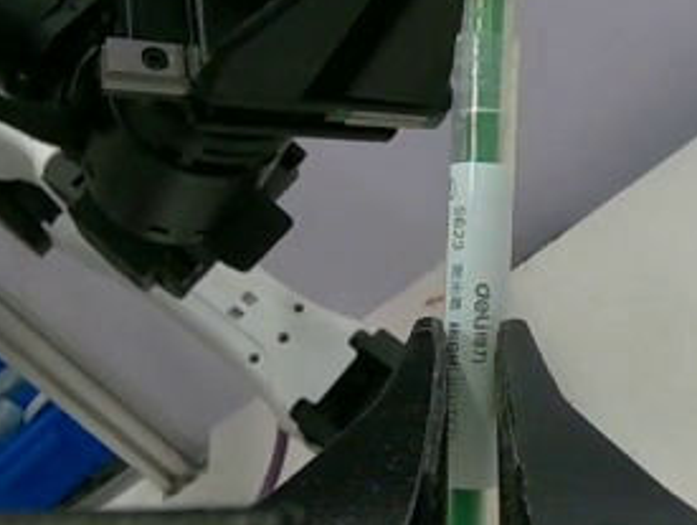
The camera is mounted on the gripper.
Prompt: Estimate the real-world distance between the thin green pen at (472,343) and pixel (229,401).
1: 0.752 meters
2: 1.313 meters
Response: 1

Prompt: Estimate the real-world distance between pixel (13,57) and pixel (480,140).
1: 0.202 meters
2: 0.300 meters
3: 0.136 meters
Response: 1

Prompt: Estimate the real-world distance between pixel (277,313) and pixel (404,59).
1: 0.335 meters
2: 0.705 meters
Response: 1

